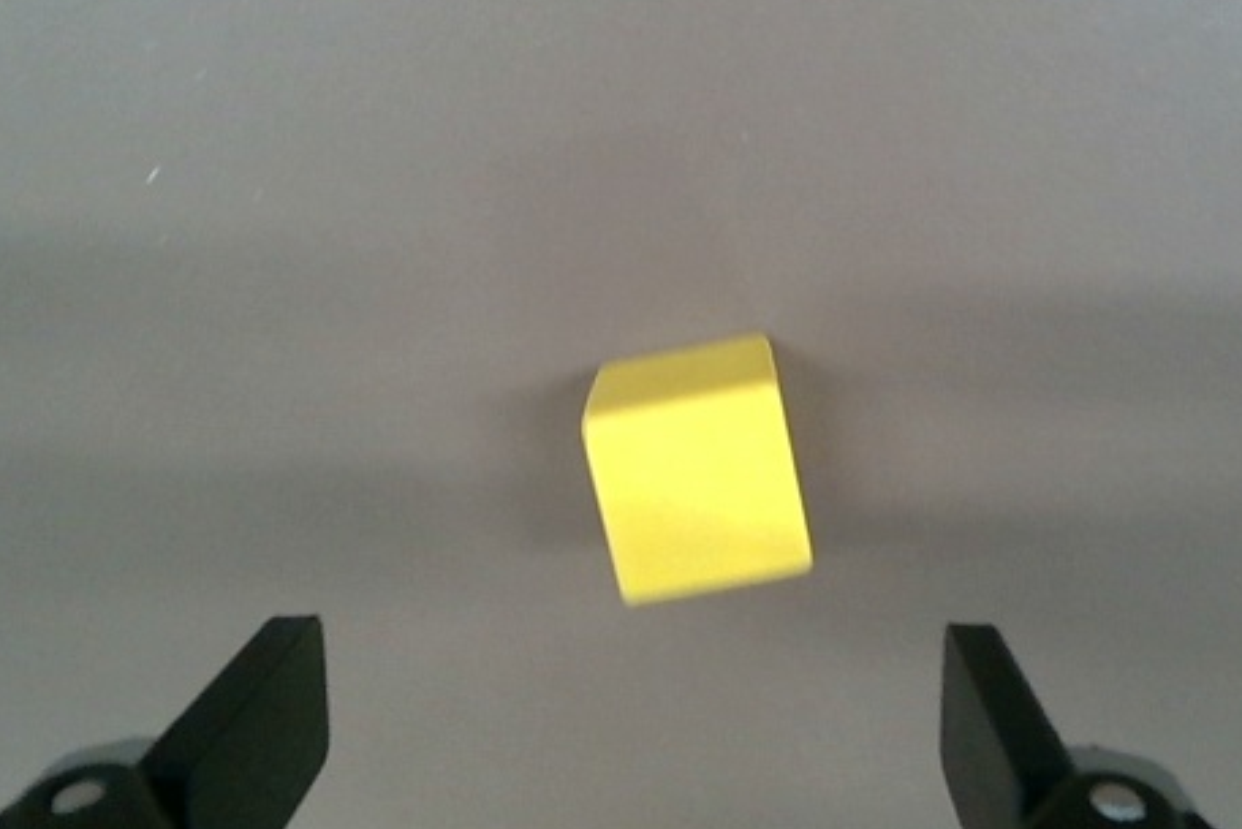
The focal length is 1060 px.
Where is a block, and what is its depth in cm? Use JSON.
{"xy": [699, 468], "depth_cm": 26.0}
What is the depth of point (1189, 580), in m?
0.311
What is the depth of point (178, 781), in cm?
11.3
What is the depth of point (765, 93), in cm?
28.4
